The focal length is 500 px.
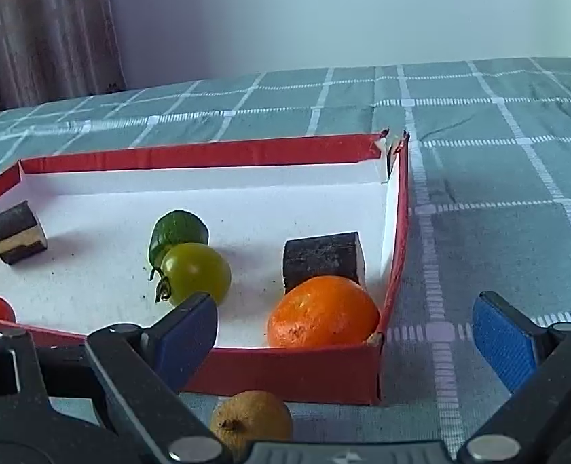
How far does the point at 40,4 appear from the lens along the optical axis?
1143 millimetres

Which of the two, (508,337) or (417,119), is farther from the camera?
(417,119)

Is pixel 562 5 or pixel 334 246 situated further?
pixel 562 5

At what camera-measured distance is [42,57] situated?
120.2 centimetres

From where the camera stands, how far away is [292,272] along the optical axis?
0.739 feet

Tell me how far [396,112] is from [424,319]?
28.4 cm

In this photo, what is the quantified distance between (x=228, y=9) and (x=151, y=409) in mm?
1255

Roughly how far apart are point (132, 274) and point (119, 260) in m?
0.02

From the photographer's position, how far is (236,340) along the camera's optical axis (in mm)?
237

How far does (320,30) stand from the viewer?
1115 millimetres

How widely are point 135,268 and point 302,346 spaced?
0.15 m

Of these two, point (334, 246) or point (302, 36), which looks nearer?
point (334, 246)

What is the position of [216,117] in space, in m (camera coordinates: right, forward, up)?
(-0.073, 0.522, 0.118)

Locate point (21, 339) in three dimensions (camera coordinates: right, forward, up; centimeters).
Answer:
(-5.2, 8.9, -2.2)

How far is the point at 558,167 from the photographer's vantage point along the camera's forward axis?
1.081 ft

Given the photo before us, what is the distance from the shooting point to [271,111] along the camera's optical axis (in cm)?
51.3

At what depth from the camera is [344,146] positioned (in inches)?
13.26

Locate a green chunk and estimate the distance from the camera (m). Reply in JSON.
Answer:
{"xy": [178, 230], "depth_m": 0.274}
